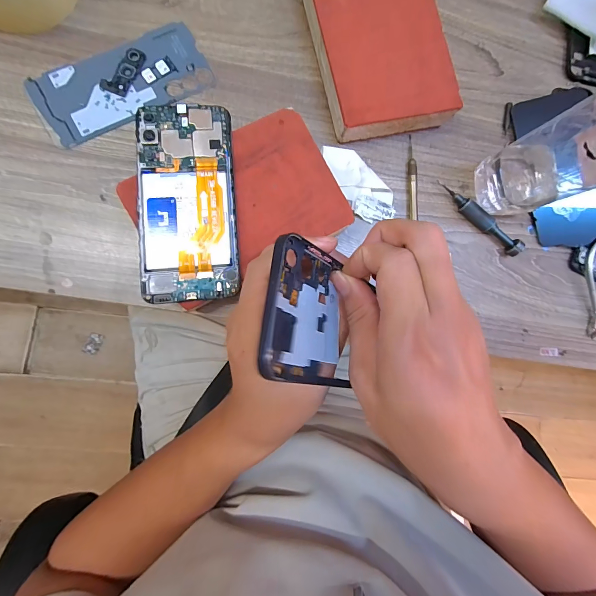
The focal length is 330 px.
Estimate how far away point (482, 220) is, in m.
0.32
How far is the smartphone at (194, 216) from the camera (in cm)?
26.1
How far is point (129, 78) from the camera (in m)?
0.30
